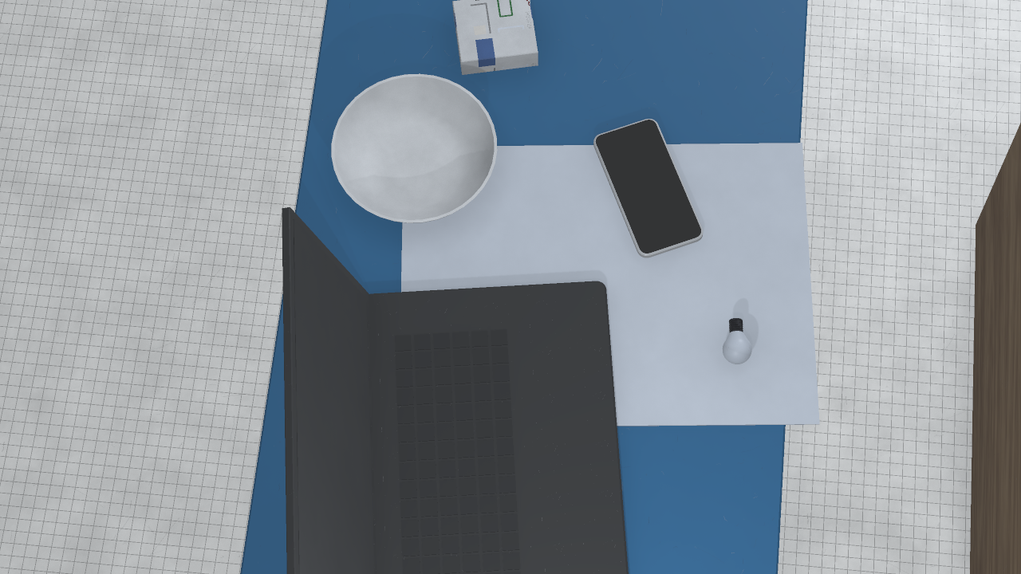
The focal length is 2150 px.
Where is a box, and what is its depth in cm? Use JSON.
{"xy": [494, 35], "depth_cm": 223.5}
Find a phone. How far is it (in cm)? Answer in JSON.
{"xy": [648, 188], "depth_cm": 218.5}
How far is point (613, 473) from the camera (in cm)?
206.4
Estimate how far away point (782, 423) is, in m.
2.093
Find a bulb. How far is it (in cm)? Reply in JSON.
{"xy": [736, 344], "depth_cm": 209.6}
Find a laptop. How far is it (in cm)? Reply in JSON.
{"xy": [447, 425], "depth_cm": 208.5}
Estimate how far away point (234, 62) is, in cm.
316.4
